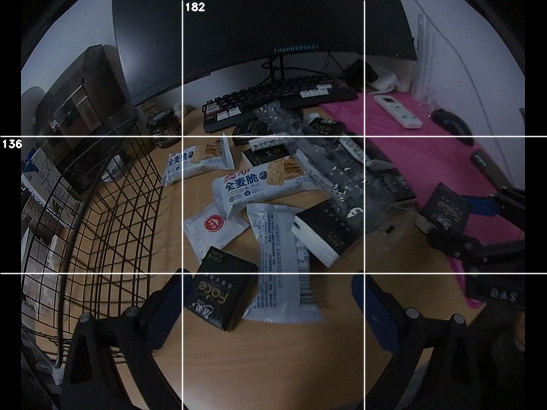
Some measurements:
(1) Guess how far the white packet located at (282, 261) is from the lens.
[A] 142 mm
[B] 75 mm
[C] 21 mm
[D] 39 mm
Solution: A
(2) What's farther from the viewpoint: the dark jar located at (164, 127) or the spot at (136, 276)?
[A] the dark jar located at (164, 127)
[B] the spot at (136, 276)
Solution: A
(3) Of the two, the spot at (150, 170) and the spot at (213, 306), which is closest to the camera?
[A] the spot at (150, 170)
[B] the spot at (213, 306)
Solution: B
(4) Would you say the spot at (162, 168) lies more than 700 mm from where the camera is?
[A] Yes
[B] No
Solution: B
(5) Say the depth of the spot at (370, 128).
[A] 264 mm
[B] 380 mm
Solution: A
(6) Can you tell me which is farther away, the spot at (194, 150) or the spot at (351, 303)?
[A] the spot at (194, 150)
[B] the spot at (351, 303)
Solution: A
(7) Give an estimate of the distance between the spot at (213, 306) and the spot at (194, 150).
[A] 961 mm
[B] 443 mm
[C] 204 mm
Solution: C
